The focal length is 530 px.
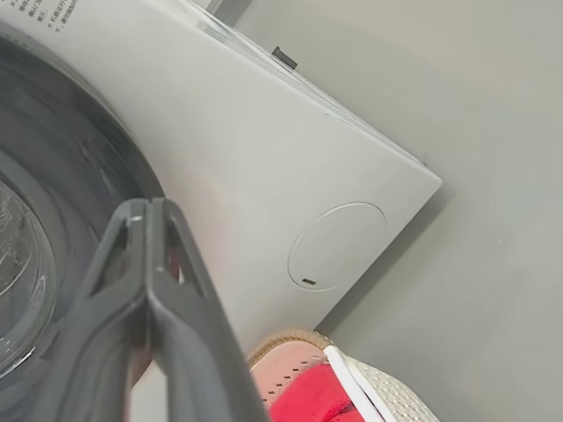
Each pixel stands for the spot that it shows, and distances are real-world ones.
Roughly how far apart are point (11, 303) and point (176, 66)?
264 millimetres

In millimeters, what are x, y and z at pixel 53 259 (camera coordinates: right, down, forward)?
(-194, 42, 432)

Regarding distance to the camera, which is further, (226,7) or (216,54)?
(226,7)

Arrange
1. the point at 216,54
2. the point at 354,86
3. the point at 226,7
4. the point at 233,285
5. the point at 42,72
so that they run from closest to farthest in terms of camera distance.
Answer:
1. the point at 42,72
2. the point at 216,54
3. the point at 233,285
4. the point at 354,86
5. the point at 226,7

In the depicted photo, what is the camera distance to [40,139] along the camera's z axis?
0.36 meters

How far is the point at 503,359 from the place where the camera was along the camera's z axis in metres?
0.53

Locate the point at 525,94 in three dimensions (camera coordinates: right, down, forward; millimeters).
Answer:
(247, -121, 608)

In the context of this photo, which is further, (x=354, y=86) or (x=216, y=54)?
(x=354, y=86)

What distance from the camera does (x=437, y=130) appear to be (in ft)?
2.20

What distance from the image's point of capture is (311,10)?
0.94 meters

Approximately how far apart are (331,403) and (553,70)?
15.76 inches

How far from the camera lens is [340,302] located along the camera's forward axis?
26.46 inches

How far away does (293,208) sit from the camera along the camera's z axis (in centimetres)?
52.9

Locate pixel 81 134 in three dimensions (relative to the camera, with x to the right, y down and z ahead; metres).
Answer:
(-0.142, -0.055, 0.363)

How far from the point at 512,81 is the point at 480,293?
0.23 meters

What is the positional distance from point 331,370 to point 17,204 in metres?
0.31

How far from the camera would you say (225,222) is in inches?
19.66

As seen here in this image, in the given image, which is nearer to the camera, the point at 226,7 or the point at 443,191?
the point at 443,191

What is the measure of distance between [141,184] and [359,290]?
34.6 centimetres

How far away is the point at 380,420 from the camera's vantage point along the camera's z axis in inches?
16.48

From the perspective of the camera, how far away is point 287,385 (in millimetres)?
516

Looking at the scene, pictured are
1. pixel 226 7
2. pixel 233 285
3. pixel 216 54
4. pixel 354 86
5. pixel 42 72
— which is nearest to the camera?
pixel 42 72

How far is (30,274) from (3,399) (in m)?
0.13
